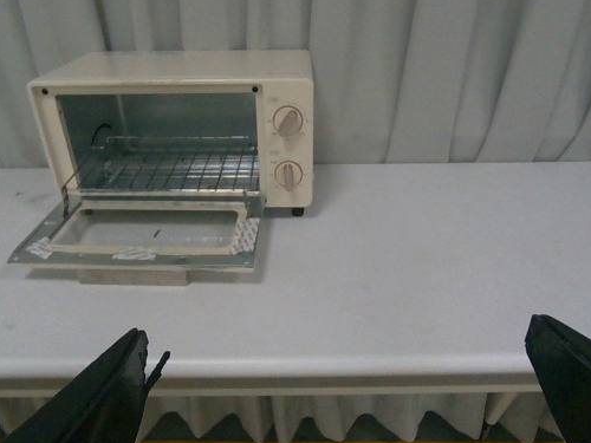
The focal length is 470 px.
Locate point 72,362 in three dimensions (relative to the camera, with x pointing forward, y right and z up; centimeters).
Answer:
(43.7, -21.2, -13.4)

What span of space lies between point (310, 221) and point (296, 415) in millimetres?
484

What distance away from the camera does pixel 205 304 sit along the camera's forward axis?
517 millimetres

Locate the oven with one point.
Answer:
(175,64)

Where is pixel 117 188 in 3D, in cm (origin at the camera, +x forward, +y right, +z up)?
(67.5, -25.8, 4.8)

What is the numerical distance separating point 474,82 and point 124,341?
0.79 meters

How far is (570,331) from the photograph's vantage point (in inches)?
3.63

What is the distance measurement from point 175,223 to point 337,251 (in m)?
0.22

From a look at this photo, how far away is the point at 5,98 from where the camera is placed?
759 millimetres

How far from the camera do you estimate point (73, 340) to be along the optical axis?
452 mm

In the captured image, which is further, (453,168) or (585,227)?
(453,168)

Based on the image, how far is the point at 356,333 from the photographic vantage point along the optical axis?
47.3 centimetres

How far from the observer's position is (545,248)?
0.62 meters

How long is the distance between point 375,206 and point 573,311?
0.30 meters

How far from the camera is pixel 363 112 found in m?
0.77

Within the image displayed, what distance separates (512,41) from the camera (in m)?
0.74

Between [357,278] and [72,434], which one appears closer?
[72,434]

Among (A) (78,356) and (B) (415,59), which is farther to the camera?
(B) (415,59)
